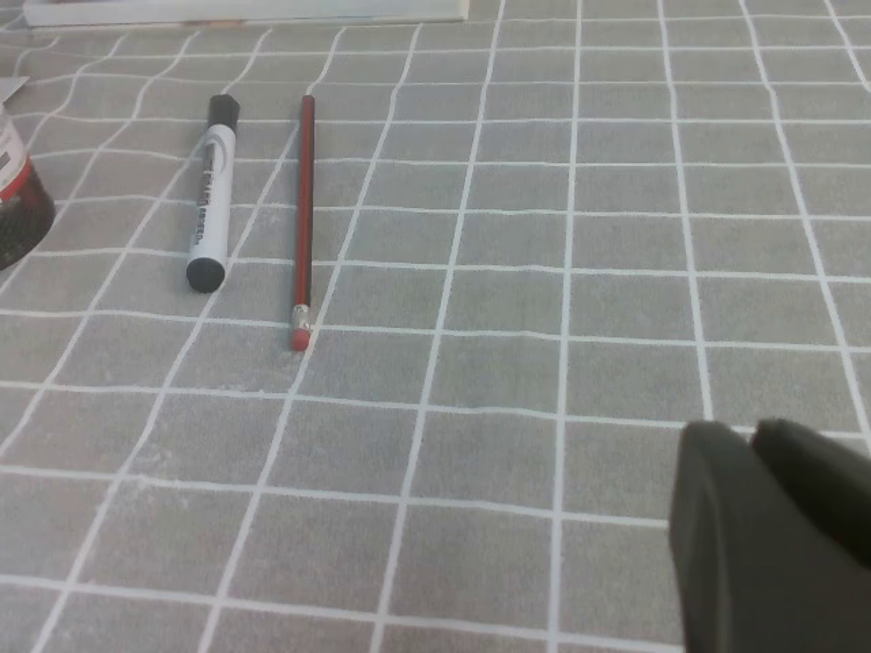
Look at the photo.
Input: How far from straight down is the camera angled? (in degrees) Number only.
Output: 47
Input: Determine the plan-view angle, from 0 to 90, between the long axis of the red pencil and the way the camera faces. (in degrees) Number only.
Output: 2
